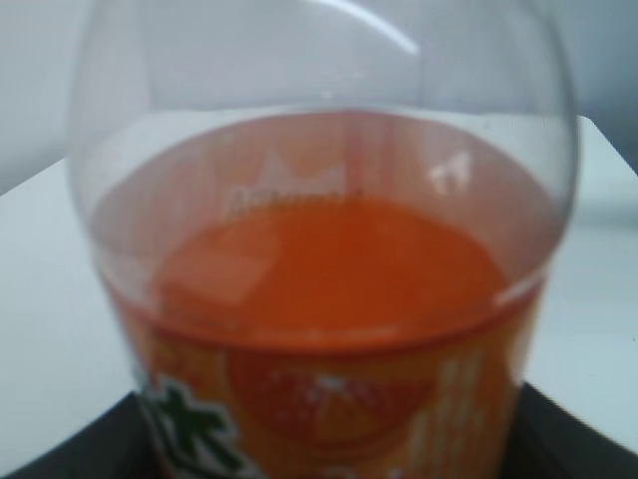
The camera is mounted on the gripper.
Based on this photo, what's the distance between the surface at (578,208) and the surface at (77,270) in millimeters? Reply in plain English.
My estimate is 356 mm.

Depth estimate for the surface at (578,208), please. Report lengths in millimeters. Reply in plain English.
I'd estimate 371 mm.

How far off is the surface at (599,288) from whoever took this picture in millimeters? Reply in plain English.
I'd say 288 mm.

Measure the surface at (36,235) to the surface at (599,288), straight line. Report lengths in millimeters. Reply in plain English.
It comes to 376 mm.

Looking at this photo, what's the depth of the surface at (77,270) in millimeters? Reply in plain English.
The depth is 317 mm.

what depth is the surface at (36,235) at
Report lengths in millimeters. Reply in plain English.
I'd estimate 359 mm.

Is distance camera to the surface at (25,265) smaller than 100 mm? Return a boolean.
False

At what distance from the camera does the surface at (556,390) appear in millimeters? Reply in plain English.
I'd say 225 mm.

